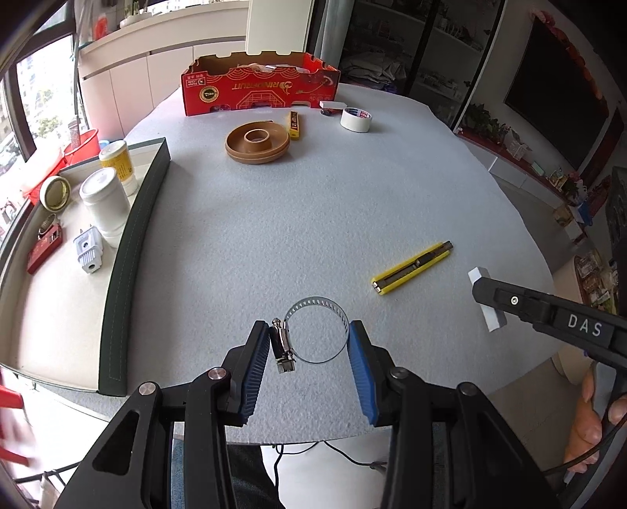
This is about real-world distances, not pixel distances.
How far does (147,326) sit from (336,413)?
6.08 inches

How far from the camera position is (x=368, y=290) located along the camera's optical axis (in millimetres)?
200

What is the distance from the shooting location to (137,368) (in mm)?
135

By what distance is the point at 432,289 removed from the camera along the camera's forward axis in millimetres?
211

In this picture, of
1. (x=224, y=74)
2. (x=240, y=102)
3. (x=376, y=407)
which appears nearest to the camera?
(x=376, y=407)

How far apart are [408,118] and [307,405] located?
0.604m

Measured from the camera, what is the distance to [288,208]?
0.780 feet

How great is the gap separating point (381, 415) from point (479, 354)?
0.187m

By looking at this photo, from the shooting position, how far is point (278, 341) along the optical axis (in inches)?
4.63

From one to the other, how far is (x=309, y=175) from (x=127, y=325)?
24.6cm

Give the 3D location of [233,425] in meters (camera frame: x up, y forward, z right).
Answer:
(-0.052, 0.065, -0.025)

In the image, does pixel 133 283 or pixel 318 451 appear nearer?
pixel 133 283

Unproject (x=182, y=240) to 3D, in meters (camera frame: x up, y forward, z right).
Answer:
(0.024, 0.200, -0.116)

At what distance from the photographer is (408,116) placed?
475mm

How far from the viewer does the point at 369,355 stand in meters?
0.090

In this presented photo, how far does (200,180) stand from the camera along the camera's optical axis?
9.66 inches

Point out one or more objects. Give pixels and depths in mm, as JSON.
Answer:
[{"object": "table", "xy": [314, 219], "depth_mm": 235}, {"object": "knife", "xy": [412, 268], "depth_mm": 213}]
